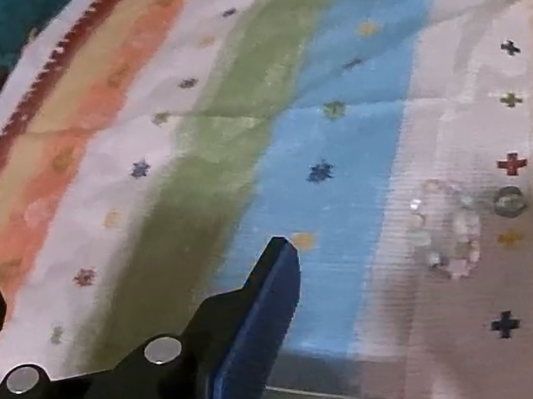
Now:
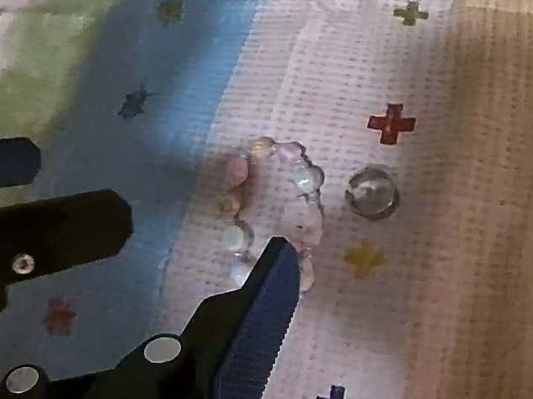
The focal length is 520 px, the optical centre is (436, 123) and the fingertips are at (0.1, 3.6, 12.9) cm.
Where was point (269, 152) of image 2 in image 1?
[437, 188]
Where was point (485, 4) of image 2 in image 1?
out of view
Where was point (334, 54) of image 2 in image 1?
[466, 128]
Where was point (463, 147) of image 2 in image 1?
out of view
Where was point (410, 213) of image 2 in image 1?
out of view
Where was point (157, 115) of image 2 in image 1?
[342, 177]
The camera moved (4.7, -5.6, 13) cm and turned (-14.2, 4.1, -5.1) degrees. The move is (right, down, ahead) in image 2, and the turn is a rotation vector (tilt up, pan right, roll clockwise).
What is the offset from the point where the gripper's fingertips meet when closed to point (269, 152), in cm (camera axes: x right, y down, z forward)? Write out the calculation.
In image 1: (437, 188)
Lens distortion: small
Without the rotation = (437, 188) rotated by (14.2, -4.1, 5.1) degrees = (400, 57)
Disparity in x = 400 - 269 = 131 px
Pixels from centre = 400 - 436 = -36 px
Depth = (focal length · move right - pixels from centre · move ahead) / disparity = (520 · 4.7 - (-36) · 13) / 131 = (2444 - (-468)) / 131 = 2912 / 131 = 22.2 cm
Right of the camera ≈ -7.4 cm
Down from the camera ≈ 1.3 cm
From the fingertips = (right, down, depth) - fingertips = (-7.4, 1.3, 22.2) - (0.1, 3.6, 12.9) = (-7.5, -2.3, 9.3) cm
Would the fingertips close on that exact spot? no
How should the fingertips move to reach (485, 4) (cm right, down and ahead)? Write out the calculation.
In image 1: out of view, so can't triangulate
Estimated depth ≈ 24.3 cm
Right of the camera = (x - centre x) · depth / focal length = (485 - 436) · 24.3 / 520 = 2.3 cm
Down from the camera = (y - centre y) · depth / focal length = (4 - 123) · 24.3 / 520 = -5.6 cm
From the fingertips = (right, down, depth) - fingertips = (2.3, -5.6, 24.3) - (0.1, 3.6, 12.9) = (2.2, -9.2, 11.4) cm
Would the fingertips close on that exact spot? no
